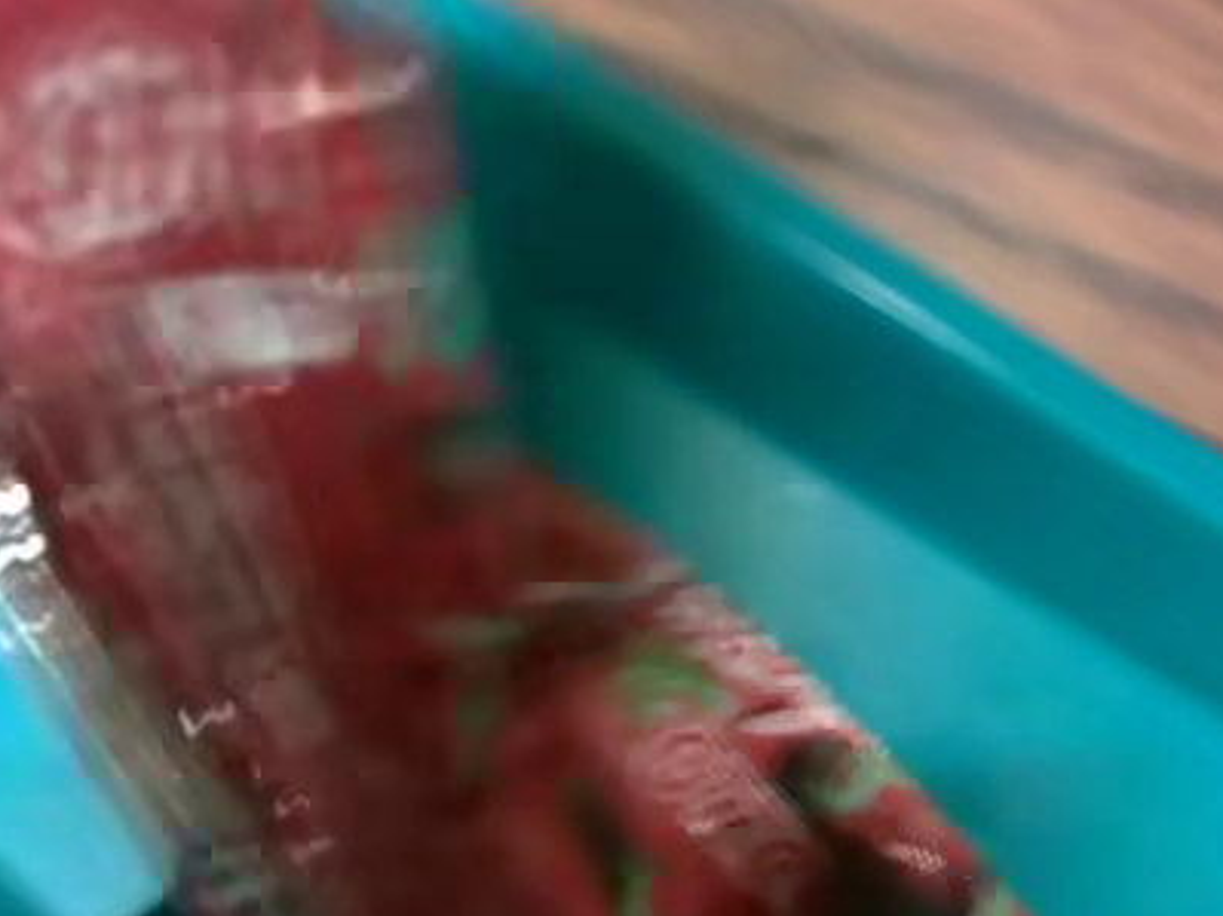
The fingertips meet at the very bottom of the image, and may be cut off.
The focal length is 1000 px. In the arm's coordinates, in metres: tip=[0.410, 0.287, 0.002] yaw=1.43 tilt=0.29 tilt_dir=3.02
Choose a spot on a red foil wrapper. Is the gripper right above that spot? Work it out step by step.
Red foil wrapper: pixel (498, 669)
Where the gripper would land: (543, 905)
Gap right in the image: about -0.004 m
Gap up in the image: about 0.027 m
Image right, in the arm's axes = (cos(yaw), sin(yaw)) = (cos(1.43), sin(1.43)) = (0.140, 0.990)
Image up, in the arm's axes = (-sin(yaw), cos(yaw)) = (-0.990, 0.140)
Move = gap right * image right + gap up * image up = -0.004 * (0.140, 0.990) + 0.027 * (-0.990, 0.140) = (-0.027, 0.000) m
New position = tip + move = (0.410, 0.287) + (-0.027, 0.000) = (0.383, 0.287) m
Length of the move = sqrt((-0.027)^2 + 0.000^2) = 0.027 m
Lined up (within 0.02 m)? 0.027 >= 0.02, so no
